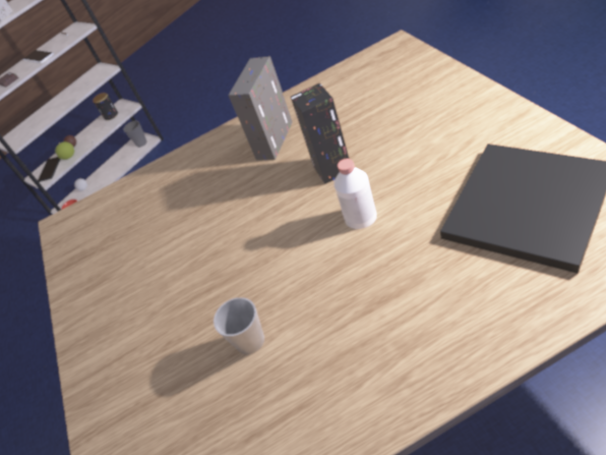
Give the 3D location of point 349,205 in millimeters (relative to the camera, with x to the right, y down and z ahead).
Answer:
(91, -45, 1085)

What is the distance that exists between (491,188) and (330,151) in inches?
13.25

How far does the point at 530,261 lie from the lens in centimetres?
97.7

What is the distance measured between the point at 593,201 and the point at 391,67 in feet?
2.241

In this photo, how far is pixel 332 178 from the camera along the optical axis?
124.6 centimetres

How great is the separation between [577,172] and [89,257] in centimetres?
106.8

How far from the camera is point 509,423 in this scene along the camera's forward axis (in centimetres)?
139.3

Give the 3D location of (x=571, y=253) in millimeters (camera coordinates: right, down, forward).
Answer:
(447, 43, 941)

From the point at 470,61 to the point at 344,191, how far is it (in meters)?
1.662

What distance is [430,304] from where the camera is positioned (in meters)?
0.972

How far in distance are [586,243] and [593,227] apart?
4.0 centimetres

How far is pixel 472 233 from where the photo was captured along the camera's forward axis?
1.021 metres

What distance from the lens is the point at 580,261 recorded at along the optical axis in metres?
0.928

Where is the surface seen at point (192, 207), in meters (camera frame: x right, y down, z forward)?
(-0.269, -0.050, 1.322)

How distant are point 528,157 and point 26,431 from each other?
1.678 metres

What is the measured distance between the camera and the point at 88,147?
240.4 cm

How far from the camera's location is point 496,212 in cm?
104.0

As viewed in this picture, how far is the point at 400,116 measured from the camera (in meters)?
1.343
